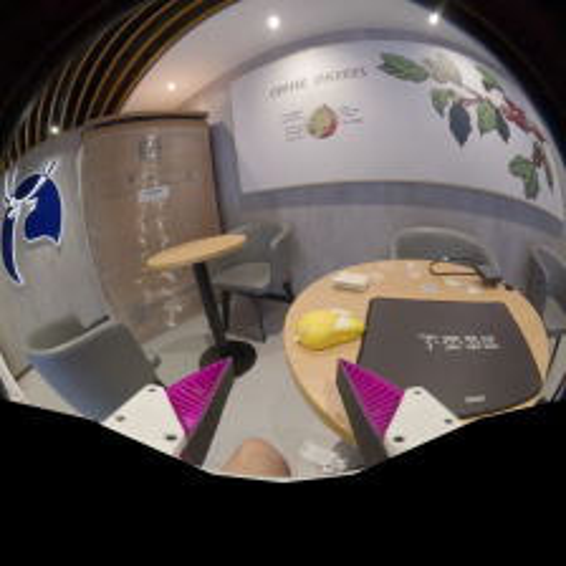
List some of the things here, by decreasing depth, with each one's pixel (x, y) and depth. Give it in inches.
- gray chair: [261, 269]; 69.5 in
- large cardboard box: [147, 183]; 53.9 in
- gray chair: [415, 243]; 40.3 in
- small round wooden table: [195, 253]; 36.8 in
- small white box: [347, 281]; 16.8 in
- yellow plastic bag: [327, 327]; 10.9 in
- small round wooden table: [314, 372]; 9.5 in

